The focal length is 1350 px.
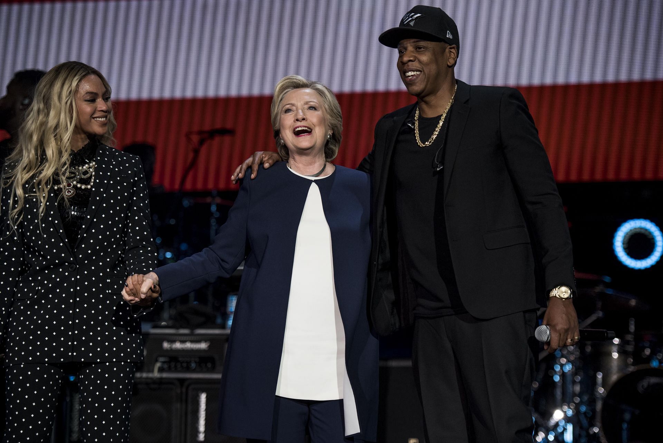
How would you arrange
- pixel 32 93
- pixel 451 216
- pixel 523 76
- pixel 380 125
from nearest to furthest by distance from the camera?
pixel 451 216
pixel 380 125
pixel 32 93
pixel 523 76

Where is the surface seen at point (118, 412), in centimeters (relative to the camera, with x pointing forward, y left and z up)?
(416, 65, -58)

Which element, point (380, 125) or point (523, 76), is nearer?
point (380, 125)

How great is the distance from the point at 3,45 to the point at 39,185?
7.70 meters

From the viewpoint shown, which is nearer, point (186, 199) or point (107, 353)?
point (107, 353)

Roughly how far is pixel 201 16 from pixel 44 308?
7.25m

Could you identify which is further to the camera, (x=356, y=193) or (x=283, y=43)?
(x=283, y=43)

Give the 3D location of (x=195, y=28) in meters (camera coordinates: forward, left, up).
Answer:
(11.23, 1.13, 1.60)

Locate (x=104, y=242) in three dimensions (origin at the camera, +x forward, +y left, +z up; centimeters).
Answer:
(436, 73, -7)

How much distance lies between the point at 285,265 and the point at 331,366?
1.19 ft

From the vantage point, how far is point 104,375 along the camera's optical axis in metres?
4.15

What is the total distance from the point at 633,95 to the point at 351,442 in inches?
261

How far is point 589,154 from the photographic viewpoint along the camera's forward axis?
34.0 feet

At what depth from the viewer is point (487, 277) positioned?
12.5 ft

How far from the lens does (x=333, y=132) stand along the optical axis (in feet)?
15.8

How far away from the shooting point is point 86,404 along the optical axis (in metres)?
4.11

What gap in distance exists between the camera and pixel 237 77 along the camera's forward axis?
36.9 ft

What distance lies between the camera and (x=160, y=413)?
7.80m

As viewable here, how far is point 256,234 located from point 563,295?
3.90 ft

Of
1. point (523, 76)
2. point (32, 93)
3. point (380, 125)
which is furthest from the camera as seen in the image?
point (523, 76)

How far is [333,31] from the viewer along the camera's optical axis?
10.8 metres

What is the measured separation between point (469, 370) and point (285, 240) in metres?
0.81

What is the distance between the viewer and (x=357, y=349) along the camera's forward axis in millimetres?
4266
